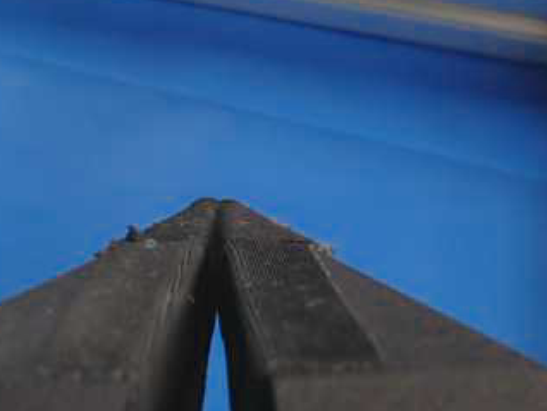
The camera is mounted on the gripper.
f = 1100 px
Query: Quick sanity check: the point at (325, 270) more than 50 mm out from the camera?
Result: yep
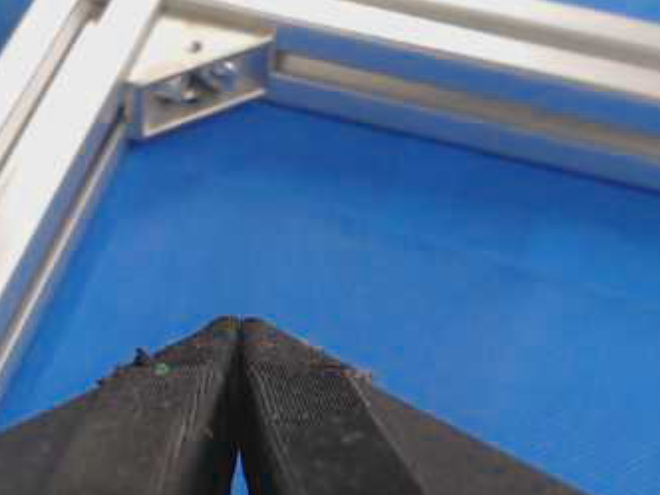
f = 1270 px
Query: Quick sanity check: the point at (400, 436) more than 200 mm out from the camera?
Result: nope
